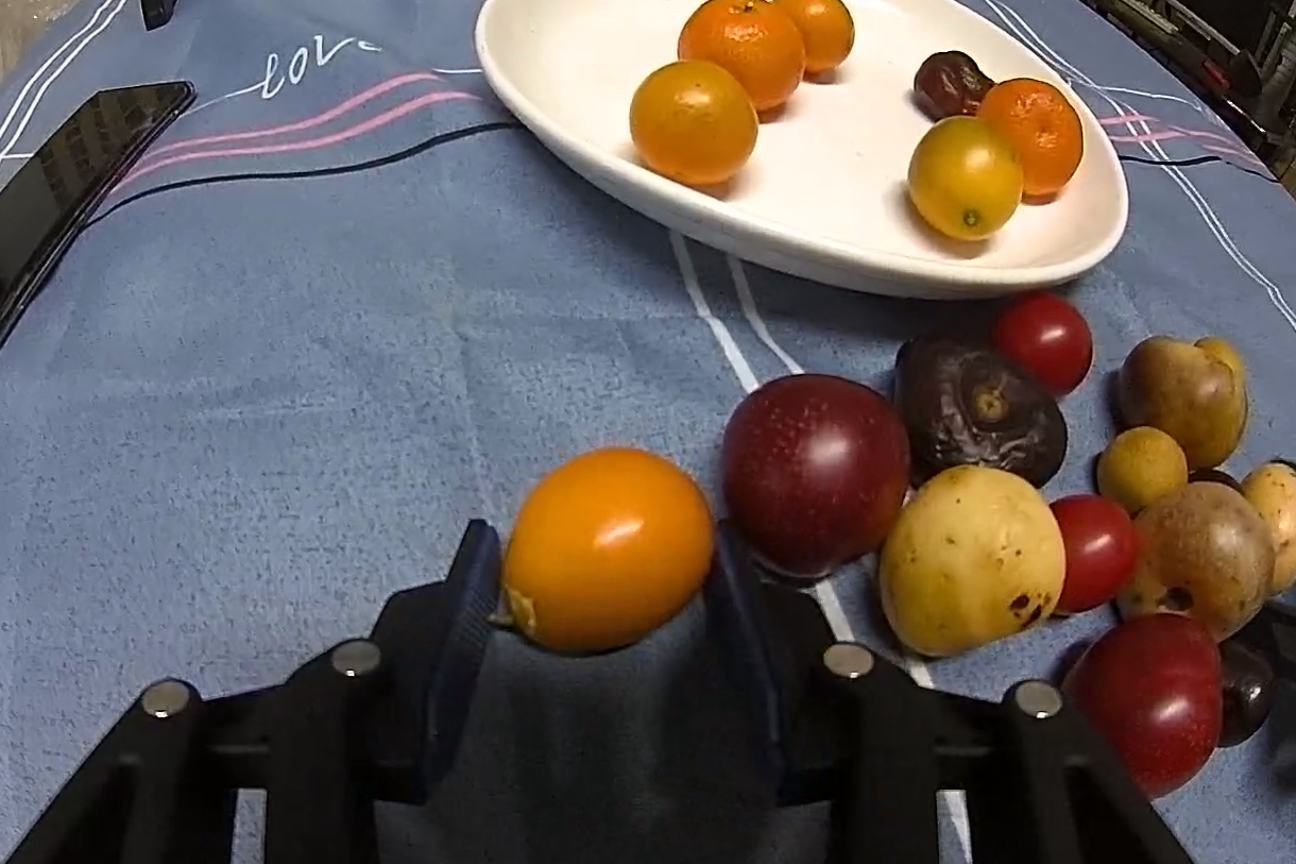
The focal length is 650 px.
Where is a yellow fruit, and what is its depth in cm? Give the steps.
Location: (608, 551)
Endpoints: (507, 549), (713, 549)
Size in pixels = 713 - 507 = 206 px
Physical size ~ 3.5 cm
Distance from the camera = focal length * physical size / size in pixels = 650 * 3.5 / 206 = 11.0 cm
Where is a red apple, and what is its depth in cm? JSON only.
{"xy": [814, 450], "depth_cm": 11.0}
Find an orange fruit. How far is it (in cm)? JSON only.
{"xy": [744, 33], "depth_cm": 19.5}
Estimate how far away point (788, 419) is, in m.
0.115
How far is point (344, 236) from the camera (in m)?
0.182
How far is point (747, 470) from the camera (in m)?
0.115
